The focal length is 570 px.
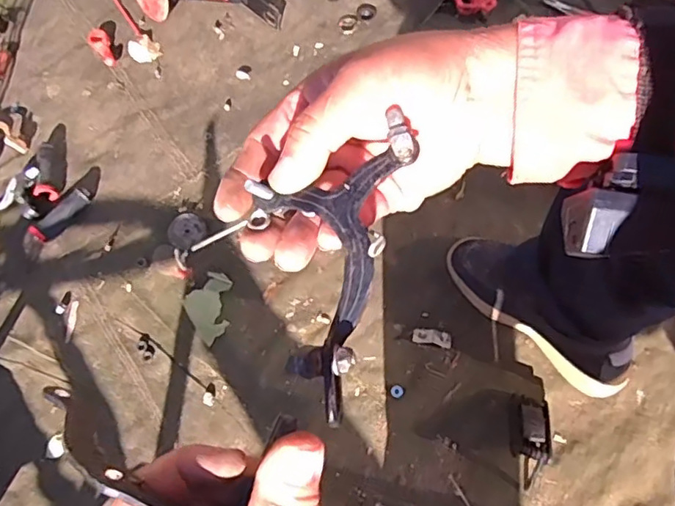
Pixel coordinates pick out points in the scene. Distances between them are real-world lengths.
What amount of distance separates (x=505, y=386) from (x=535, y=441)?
8.1 centimetres

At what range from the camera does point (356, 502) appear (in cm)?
70.1

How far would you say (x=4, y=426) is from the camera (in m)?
0.769

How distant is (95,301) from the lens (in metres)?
0.839

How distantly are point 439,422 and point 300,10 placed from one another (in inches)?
30.02

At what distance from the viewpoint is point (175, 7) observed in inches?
41.44

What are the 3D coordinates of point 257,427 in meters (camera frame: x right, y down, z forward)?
(-0.104, 0.229, 0.751)

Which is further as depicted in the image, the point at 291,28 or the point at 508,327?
the point at 291,28

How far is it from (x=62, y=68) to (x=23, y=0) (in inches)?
7.83

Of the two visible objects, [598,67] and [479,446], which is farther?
[479,446]

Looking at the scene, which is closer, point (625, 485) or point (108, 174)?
point (625, 485)

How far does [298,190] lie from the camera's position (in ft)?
0.869

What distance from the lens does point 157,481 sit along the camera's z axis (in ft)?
0.707

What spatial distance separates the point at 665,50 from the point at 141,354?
2.391 feet

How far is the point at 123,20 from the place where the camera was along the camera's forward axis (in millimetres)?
1070

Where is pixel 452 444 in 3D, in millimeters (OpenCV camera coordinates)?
(145, 243, 724)

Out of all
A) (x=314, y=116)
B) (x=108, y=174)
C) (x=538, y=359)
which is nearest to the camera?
(x=314, y=116)

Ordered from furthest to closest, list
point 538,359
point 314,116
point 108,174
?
1. point 108,174
2. point 538,359
3. point 314,116

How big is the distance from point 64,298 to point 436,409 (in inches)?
21.90

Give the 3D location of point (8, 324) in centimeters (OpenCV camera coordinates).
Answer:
(-47.5, 10.3, 82.6)

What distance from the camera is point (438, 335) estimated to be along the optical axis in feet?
2.540

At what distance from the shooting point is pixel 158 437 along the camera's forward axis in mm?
758

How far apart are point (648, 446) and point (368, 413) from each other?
34.3 cm
